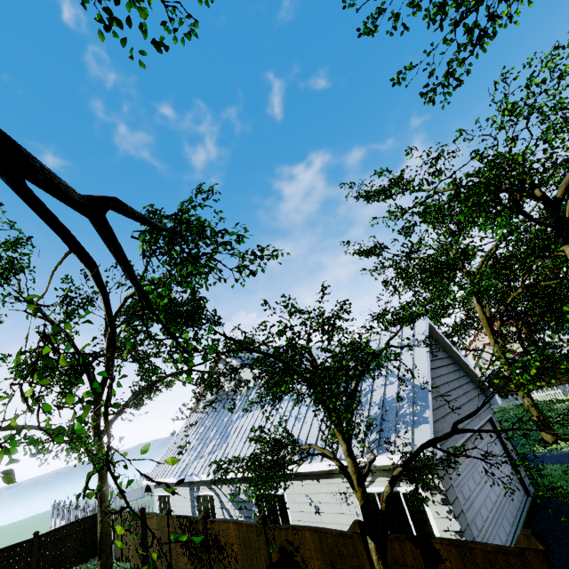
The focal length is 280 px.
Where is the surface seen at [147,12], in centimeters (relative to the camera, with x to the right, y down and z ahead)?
(-189, -375, 392)

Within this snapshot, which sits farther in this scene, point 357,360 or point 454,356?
point 454,356

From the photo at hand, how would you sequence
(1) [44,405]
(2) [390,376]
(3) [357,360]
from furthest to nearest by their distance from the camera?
(2) [390,376] → (3) [357,360] → (1) [44,405]

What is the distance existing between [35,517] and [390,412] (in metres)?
72.7

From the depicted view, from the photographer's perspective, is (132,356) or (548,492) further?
(132,356)

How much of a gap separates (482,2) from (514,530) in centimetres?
1383

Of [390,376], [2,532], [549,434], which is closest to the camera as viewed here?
[390,376]

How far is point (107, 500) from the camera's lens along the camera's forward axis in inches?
540

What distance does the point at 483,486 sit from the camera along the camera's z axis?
307 inches

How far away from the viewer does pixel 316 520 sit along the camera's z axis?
8.73 meters

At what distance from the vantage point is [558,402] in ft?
78.4

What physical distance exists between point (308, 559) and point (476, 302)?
16770 mm

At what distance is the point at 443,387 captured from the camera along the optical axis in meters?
8.83

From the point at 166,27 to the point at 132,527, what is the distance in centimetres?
2019

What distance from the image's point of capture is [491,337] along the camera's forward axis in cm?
1698

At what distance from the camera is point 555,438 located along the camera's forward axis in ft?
48.5

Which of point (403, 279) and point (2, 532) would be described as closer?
point (403, 279)

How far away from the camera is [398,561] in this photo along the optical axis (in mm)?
5176

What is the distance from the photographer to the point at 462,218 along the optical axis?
30.1 ft

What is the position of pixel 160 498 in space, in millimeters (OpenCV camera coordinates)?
(-7343, 12659, 16844)

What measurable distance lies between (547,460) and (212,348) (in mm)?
17062

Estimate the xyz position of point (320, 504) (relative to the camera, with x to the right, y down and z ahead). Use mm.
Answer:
(1099, 6713, 8680)

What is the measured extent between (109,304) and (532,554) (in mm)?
6246
